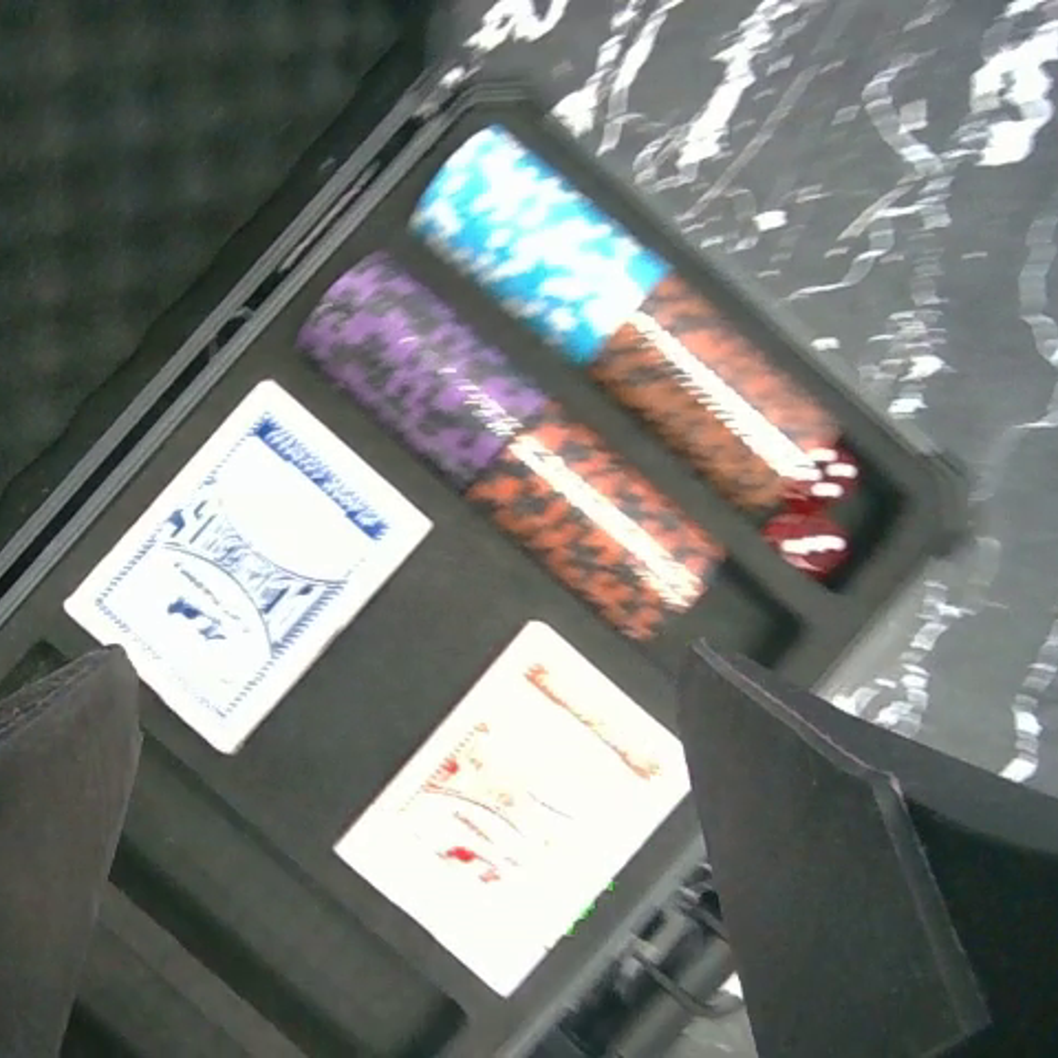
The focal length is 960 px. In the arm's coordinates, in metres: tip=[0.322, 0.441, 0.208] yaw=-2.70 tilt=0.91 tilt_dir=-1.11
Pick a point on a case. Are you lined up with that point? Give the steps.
Case: at (254, 959)
Where the gripper would land if lowered vertically: (419, 619)
Error right in the image ≈ -0.053 m
Error up in the image ≈ -0.110 m
Image right, in the arm's axes = (cos(yaw), sin(yaw)) = (cos(-2.70), sin(-2.70)) = (-0.904, -0.427)
Image up, in the arm's axes = (-sin(yaw), cos(yaw)) = (0.427, -0.904)
Move = error right × image right + error up × image up = -0.053 × (-0.904, -0.427) + (-0.110) × (0.427, -0.904) = (0.001, 0.122) m
New position = tip + move = (0.322, 0.441) + (0.001, 0.122) = (0.323, 0.563) m
Distance to move = √(0.001² + 0.122²) = 0.122 m
Lined up (within 0.02 m)? 0.122 ≥ 0.02, so no
